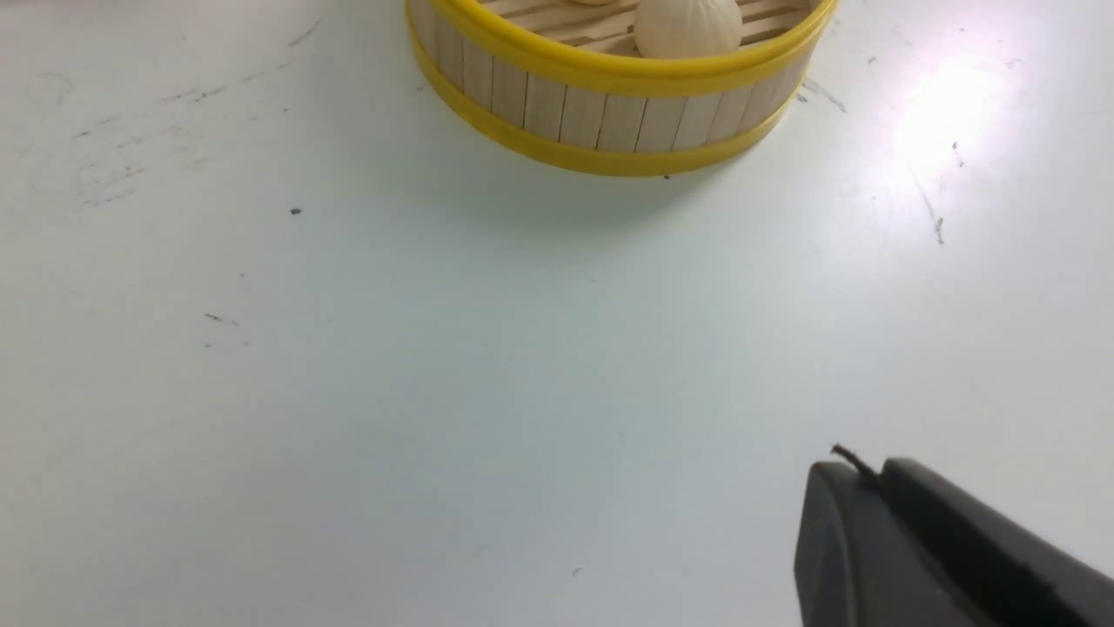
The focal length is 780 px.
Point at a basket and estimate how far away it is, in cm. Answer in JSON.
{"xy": [535, 68], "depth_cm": 34.6}
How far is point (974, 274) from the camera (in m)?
0.38
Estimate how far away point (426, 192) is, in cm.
36.9
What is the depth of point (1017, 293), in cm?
37.6
